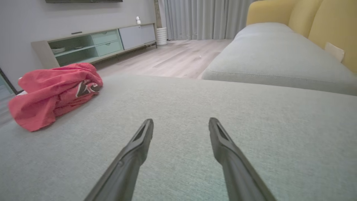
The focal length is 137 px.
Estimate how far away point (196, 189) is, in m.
0.149
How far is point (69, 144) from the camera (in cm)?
23.3
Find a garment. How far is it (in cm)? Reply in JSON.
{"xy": [52, 93], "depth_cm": 27.7}
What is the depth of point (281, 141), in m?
0.182
